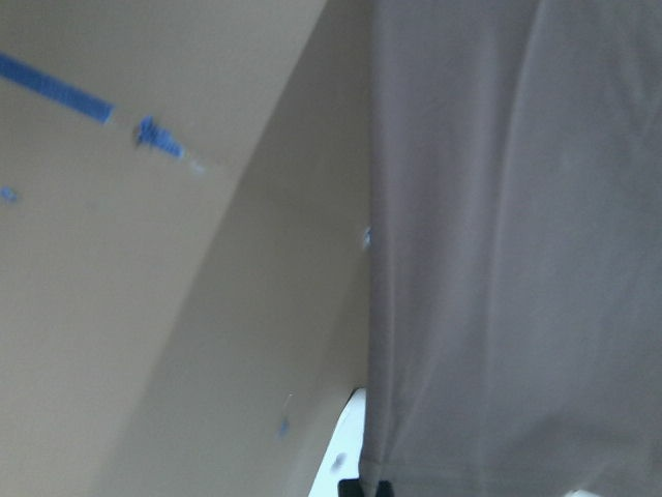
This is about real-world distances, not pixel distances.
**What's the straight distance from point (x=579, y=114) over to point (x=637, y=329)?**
That's roughly 13.6 centimetres.

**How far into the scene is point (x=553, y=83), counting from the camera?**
Approximately 27.6 centimetres.

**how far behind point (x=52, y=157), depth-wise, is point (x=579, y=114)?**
About 4.5 centimetres further away.

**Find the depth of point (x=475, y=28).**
Maybe 26.0 centimetres.

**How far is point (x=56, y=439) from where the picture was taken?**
It's about 25.2 centimetres away.

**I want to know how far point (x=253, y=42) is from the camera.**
That's 25.2 centimetres.

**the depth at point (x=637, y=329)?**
29.5 centimetres or so.

